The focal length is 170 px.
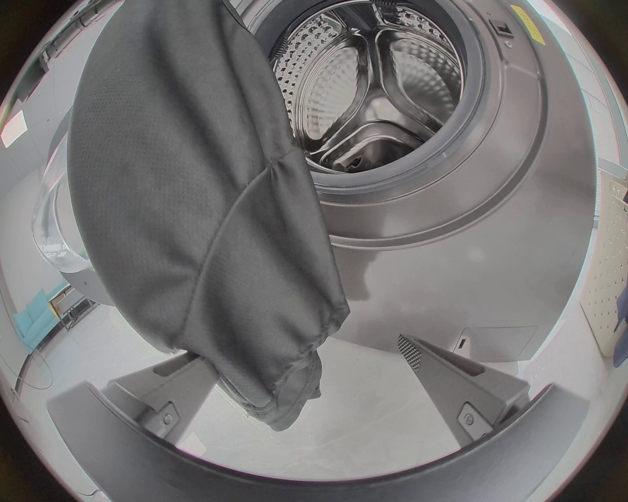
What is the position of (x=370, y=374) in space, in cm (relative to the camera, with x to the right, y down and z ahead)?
(10.3, 22.6, 25.9)

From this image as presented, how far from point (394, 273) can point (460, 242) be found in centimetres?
9.1

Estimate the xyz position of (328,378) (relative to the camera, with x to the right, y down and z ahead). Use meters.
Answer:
(0.027, 0.241, 0.275)

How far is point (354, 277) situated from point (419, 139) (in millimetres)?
368

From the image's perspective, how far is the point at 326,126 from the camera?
16.53 inches

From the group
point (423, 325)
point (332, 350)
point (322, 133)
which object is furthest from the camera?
point (322, 133)

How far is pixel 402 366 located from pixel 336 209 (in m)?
0.30

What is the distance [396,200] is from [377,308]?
16.9cm

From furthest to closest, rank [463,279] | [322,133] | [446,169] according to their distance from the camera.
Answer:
[322,133], [463,279], [446,169]

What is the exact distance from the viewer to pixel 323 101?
380 mm

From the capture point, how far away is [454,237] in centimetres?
15.1

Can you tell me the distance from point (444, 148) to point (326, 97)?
1.387 feet

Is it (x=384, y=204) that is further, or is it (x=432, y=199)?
(x=384, y=204)

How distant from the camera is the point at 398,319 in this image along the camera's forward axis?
244 mm

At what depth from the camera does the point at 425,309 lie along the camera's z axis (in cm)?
21.0

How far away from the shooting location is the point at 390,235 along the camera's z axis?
0.20 metres

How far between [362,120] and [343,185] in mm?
315

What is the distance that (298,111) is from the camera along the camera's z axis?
15.97 inches

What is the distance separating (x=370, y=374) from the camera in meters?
0.26

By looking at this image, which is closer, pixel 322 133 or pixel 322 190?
pixel 322 190

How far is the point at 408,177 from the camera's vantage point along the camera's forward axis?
0.498 feet

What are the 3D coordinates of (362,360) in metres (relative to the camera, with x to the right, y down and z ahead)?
(0.095, 0.215, 0.291)
